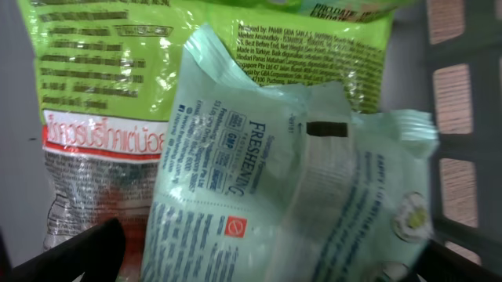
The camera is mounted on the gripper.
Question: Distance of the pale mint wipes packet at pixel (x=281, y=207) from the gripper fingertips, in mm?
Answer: 32 millimeters

